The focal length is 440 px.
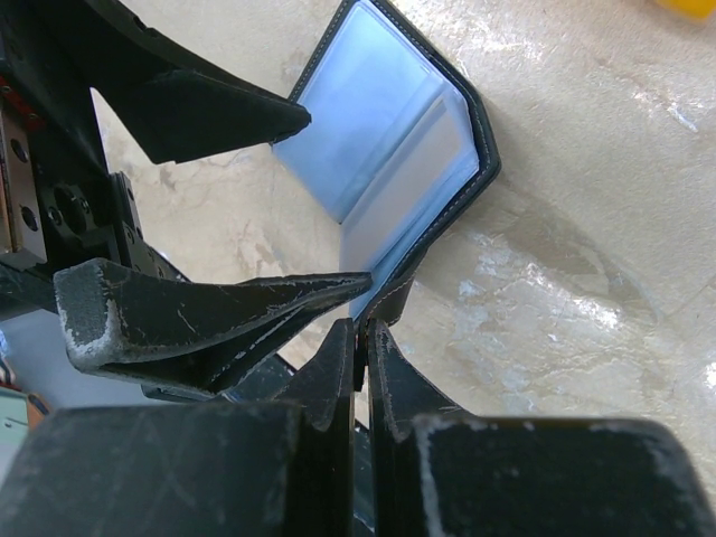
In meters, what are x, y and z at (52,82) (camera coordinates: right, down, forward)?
(-0.093, -0.057, 0.128)

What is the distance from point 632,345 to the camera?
18.6 centimetres

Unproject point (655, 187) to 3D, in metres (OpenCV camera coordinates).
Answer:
(0.112, -0.034, 0.169)

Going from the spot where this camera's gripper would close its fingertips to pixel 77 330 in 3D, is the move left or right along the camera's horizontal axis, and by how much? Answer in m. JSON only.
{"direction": "left", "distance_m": 0.055}

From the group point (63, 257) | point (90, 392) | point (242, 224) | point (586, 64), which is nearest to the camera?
point (63, 257)

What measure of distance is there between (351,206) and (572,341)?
0.130 m

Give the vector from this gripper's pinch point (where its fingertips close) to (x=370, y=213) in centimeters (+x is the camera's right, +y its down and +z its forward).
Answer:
(0.3, -4.8, 6.1)

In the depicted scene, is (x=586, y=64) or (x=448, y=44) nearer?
(x=586, y=64)

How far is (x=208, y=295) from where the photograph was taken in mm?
123

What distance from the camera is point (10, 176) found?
10.2 centimetres

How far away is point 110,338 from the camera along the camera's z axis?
8.6 centimetres

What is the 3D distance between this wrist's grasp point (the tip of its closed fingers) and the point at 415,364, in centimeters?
11.3

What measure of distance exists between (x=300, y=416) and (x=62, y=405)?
717 mm

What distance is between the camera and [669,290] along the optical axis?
0.571 ft

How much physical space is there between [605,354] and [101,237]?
0.205 meters

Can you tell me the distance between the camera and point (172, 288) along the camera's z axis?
0.112m

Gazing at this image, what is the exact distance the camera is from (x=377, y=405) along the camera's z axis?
7.7 cm

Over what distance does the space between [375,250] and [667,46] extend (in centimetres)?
13.0

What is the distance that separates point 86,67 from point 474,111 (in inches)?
5.88

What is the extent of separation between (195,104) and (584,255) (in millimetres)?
176

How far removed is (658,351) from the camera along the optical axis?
0.181m

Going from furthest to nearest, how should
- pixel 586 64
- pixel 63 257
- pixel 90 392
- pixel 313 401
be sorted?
pixel 90 392, pixel 586 64, pixel 63 257, pixel 313 401

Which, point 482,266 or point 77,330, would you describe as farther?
point 482,266

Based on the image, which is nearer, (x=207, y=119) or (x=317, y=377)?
(x=317, y=377)

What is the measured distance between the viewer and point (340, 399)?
3.16 inches

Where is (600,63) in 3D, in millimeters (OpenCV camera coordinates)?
(91, -83, 169)

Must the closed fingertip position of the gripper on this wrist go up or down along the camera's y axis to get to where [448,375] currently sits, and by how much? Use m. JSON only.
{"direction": "down", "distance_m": 0.037}
